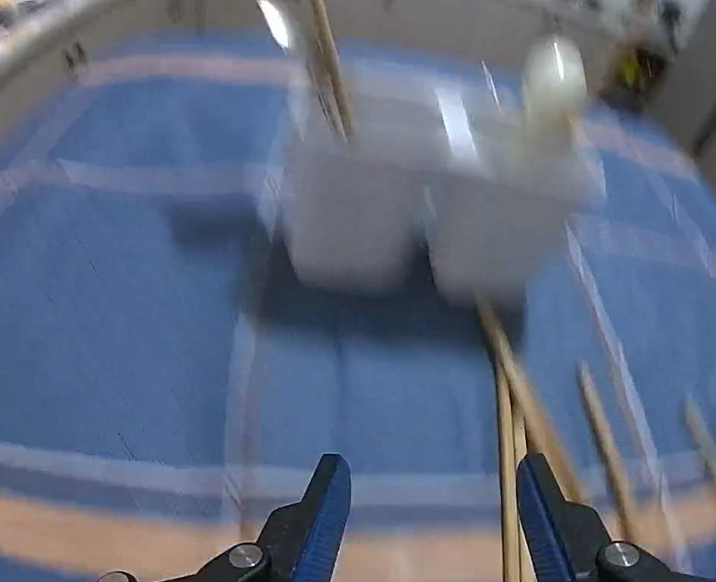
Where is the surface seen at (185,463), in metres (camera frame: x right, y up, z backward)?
(-0.075, -0.069, -0.176)

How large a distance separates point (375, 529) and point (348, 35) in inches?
83.86

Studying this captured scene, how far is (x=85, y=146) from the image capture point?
0.319 meters

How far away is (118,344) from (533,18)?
2218 millimetres

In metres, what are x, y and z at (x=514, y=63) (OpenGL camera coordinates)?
(0.700, 1.121, -1.958)

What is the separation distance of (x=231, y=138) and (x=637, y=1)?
2566 millimetres

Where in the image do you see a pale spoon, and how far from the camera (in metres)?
[551, 86], 0.234 metres

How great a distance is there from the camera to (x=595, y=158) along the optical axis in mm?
443

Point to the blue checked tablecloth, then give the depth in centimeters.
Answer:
[61, 312], 21.5 centimeters

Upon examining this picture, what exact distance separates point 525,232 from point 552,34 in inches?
84.96

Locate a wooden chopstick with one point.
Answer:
[317,10]

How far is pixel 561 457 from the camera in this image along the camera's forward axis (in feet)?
0.655

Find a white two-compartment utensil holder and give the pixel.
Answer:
(423, 206)

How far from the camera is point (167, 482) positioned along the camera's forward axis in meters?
0.169

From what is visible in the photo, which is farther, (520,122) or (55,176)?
(55,176)

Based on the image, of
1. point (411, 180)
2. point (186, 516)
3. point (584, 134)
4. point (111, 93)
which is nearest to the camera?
point (186, 516)

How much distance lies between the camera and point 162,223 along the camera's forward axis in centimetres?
26.9

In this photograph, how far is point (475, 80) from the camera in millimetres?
527

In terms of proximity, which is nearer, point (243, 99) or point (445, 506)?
point (445, 506)

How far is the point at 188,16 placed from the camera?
5.239 ft

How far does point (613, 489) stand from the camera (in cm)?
19.1
